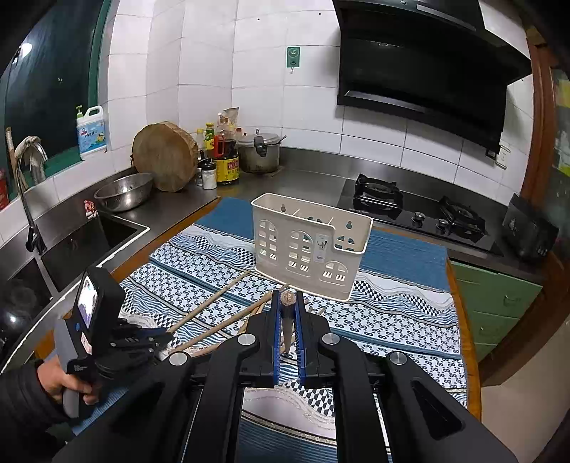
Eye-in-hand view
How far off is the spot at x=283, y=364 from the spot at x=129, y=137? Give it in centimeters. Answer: ~113.7 centimeters.
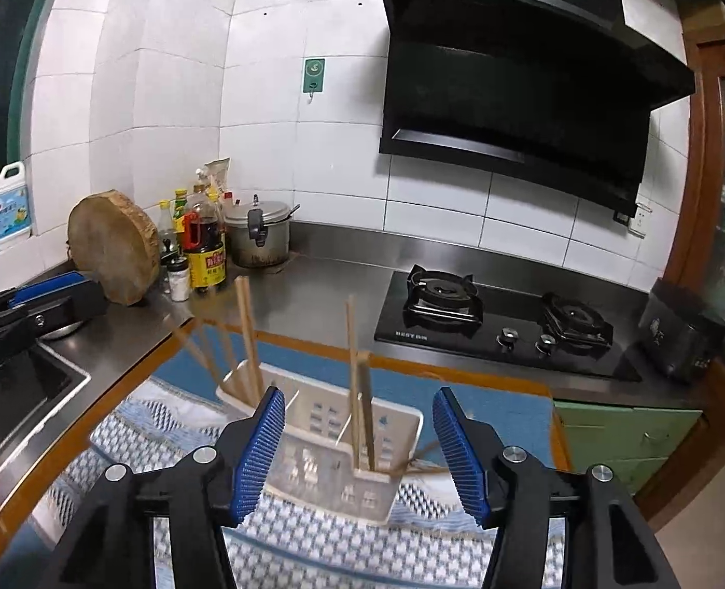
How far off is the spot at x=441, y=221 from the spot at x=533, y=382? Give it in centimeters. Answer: ~62.2 centimeters.
